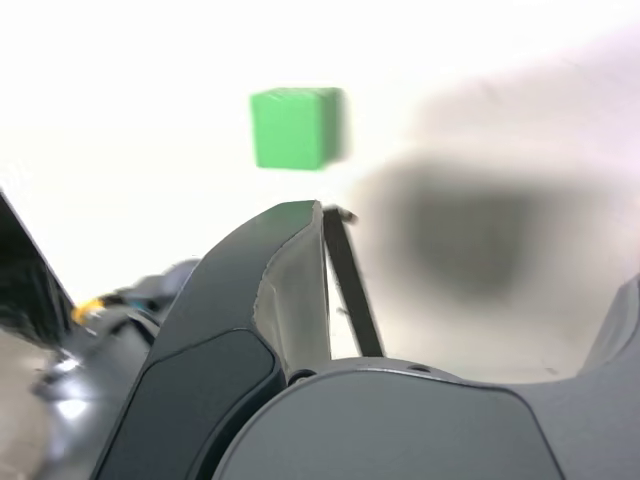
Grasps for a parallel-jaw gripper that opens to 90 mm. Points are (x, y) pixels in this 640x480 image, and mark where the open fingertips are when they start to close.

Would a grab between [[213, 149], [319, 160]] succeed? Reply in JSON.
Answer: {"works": false, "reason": "finger_hits_object"}

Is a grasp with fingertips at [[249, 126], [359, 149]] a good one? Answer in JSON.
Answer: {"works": true}

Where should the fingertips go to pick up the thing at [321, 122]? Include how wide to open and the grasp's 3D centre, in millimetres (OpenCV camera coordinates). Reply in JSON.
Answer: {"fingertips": [[246, 118], [363, 123]], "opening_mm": 71, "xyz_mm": [-8, -70, 228]}

